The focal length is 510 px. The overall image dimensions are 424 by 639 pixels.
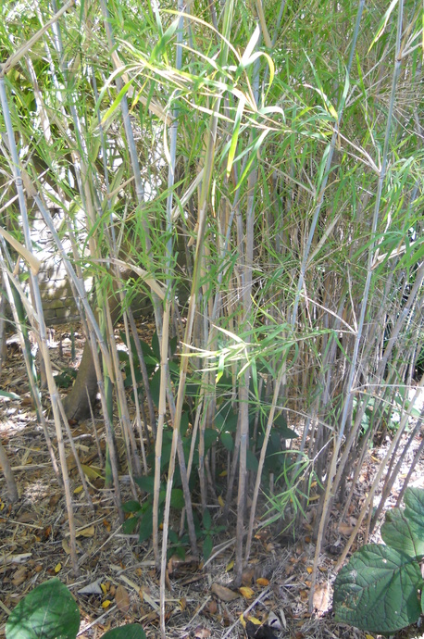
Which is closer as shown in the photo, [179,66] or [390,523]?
[179,66]

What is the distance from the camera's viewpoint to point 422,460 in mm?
1983

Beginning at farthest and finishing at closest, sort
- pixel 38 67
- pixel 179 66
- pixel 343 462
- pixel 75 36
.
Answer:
pixel 38 67, pixel 343 462, pixel 75 36, pixel 179 66

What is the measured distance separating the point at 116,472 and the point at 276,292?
706 mm

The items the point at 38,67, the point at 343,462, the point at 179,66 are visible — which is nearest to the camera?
the point at 179,66

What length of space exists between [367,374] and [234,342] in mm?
589

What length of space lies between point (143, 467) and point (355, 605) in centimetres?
74

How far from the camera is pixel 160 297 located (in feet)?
3.61

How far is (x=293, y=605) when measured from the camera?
140 centimetres

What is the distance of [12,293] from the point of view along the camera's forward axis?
1.75 meters

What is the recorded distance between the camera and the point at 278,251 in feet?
4.23

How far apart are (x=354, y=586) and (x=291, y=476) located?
0.34 metres

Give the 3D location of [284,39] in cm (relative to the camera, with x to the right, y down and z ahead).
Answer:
(16, -61, 111)

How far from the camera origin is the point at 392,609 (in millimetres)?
1201

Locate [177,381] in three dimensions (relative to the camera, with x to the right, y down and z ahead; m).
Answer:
(-0.10, 0.17, 1.40)

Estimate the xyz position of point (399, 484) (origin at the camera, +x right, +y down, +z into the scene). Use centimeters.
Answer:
(68, 60, 187)

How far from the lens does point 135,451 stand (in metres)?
1.54

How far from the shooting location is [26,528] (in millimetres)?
1618

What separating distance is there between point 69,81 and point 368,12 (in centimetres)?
64

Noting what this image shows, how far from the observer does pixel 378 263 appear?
93cm

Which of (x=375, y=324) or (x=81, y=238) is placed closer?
(x=375, y=324)

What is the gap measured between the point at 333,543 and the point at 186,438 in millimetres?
590

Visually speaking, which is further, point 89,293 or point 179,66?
point 89,293
